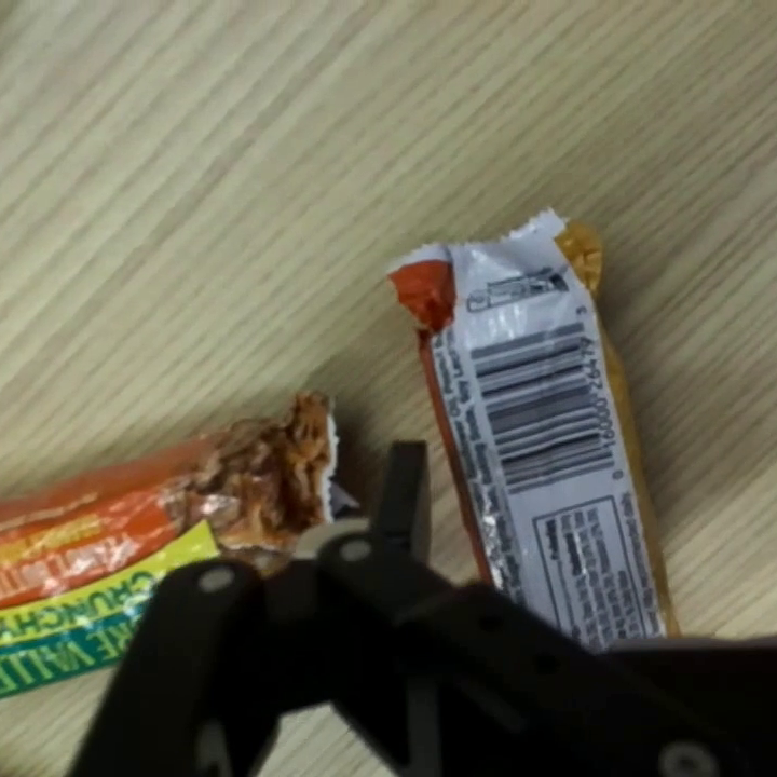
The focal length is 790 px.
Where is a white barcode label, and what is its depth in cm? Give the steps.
Location: (516, 352)
Edges: (459, 460), (617, 421)
Apparent span = √((617 − 459)² + (460 − 421)²) = 163 px
True span ≈ 3.4 cm
Distance from the camera = focal length × true span ÷ apparent span = 790 × 3.4 ÷ 163 = 16.5 cm
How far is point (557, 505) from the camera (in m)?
0.166
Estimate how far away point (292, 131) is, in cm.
17.6
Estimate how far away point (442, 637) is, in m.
0.088
